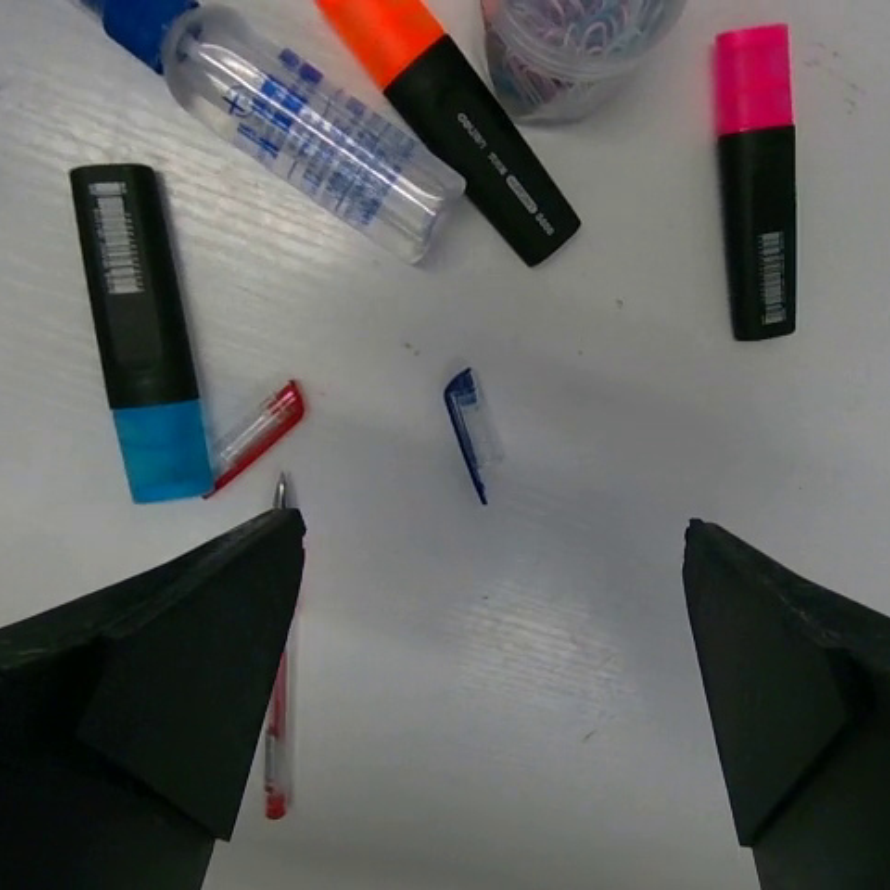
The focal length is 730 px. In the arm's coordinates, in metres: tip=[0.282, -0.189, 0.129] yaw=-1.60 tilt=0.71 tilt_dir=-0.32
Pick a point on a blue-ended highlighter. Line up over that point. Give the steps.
Blue-ended highlighter: at (139, 323)
Going straight down, the gripper lands at: (424, 431)
Offset right in the picture ~ -0.087 m
Offset up in the picture ~ 0.039 m
Picture right, in the arm's axes = (cos(yaw), sin(yaw)) = (cos(-1.60), sin(-1.60)) = (-0.029, -1.000)
Picture up, in the arm's axes = (-sin(yaw), cos(yaw)) = (1.000, -0.029)
Move = offset right * picture right + offset up * picture up = -0.087 * (-0.029, -1.000) + 0.039 * (1.000, -0.029) = (0.042, 0.086) m
Target = tip + move = (0.282, -0.189) + (0.042, 0.086) = (0.324, -0.103) m
Distance to move = sqrt(0.042**2 + 0.086**2) = 0.096 m
Lined up already (within 0.02 m)? 0.096 >= 0.02, so no
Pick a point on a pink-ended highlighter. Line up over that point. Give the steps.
Pink-ended highlighter: at (750, 60)
Going straight down, the gripper lands at: (424, 431)
Offset right in the picture ~ 0.108 m
Offset up in the picture ~ 0.126 m
Picture right, in the arm's axes = (cos(yaw), sin(yaw)) = (cos(-1.60), sin(-1.60)) = (-0.029, -1.000)
Picture up, in the arm's axes = (-sin(yaw), cos(yaw)) = (1.000, -0.029)
Move = offset right * picture right + offset up * picture up = 0.108 * (-0.029, -1.000) + 0.126 * (1.000, -0.029) = (0.123, -0.112) m
Target = tip + move = (0.282, -0.189) + (0.123, -0.112) = (0.405, -0.301) m
Distance to move = sqrt(0.123**2 + (-0.112)**2) = 0.166 m
Lined up already (within 0.02 m)? 0.166 >= 0.02, so no
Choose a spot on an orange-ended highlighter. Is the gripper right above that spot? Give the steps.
Orange-ended highlighter: at (416, 63)
Going straight down, the gripper lands at: (424, 431)
Offset right in the picture ~ -0.002 m
Offset up in the picture ~ 0.117 m
Picture right, in the arm's axes = (cos(yaw), sin(yaw)) = (cos(-1.60), sin(-1.60)) = (-0.029, -1.000)
Picture up, in the arm's axes = (-sin(yaw), cos(yaw)) = (1.000, -0.029)
Move = offset right * picture right + offset up * picture up = -0.002 * (-0.029, -1.000) + 0.117 * (1.000, -0.029) = (0.117, -0.001) m
Target = tip + move = (0.282, -0.189) + (0.117, -0.001) = (0.399, -0.190) m
Distance to move = sqrt(0.117**2 + (-0.001)**2) = 0.117 m
Lined up (within 0.02 m)? 0.117 >= 0.02, so no
